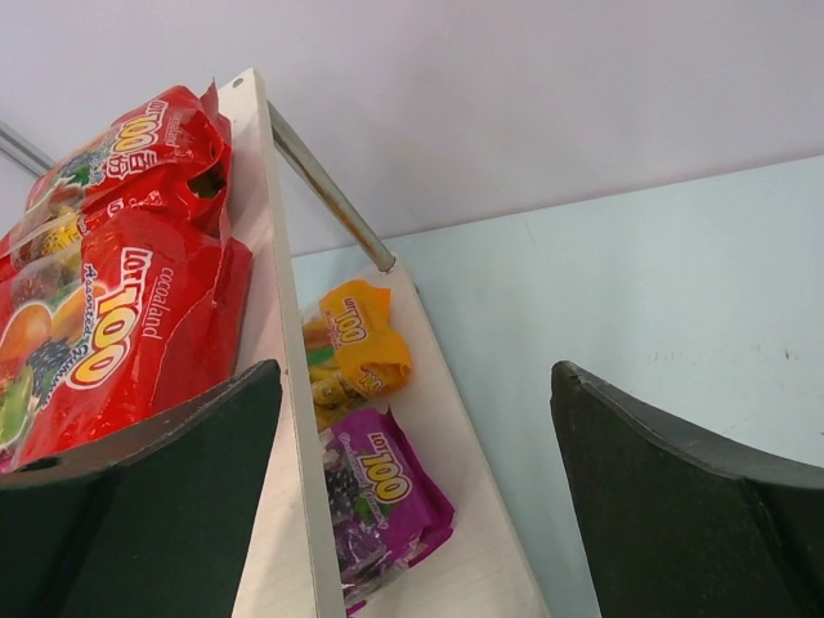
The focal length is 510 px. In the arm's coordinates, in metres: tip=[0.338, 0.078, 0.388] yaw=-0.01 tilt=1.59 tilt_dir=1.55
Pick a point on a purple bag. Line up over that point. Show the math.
Purple bag: at (393, 514)
Spot straight below the gripper: (630, 601)
Gap right in the image ≈ -0.155 m
Gap up in the image ≈ 0.059 m
Image right, in the arm's axes = (cos(yaw), sin(yaw)) = (cos(-0.01), sin(-0.01)) = (1.000, -0.010)
Image up, in the arm's axes = (-sin(yaw), cos(yaw)) = (0.010, 1.000)
Move = gap right × image right + gap up × image up = -0.155 × (1.000, -0.010) + 0.059 × (0.010, 1.000) = (-0.154, 0.061) m
New position = tip + move = (0.338, 0.078) + (-0.154, 0.061) = (0.184, 0.139) m
Distance to move = √((-0.154)² + 0.061²) = 0.166 m
Lined up before moving (within 0.02 m)? 0.166 ≥ 0.02, so no
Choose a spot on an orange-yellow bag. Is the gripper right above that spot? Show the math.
Orange-yellow bag: at (358, 361)
Spot straight below the gripper: (630, 601)
Gap right in the image ≈ -0.187 m
Gap up in the image ≈ 0.211 m
Image right, in the arm's axes = (cos(yaw), sin(yaw)) = (cos(-0.01), sin(-0.01)) = (1.000, -0.010)
Image up, in the arm's axes = (-sin(yaw), cos(yaw)) = (0.010, 1.000)
Move = gap right × image right + gap up × image up = -0.187 × (1.000, -0.010) + 0.211 × (0.010, 1.000) = (-0.185, 0.213) m
New position = tip + move = (0.338, 0.078) + (-0.185, 0.213) = (0.153, 0.291) m
Distance to move = √((-0.185)² + 0.213²) = 0.282 m
Lined up (within 0.02 m)? 0.282 ≥ 0.02, so no
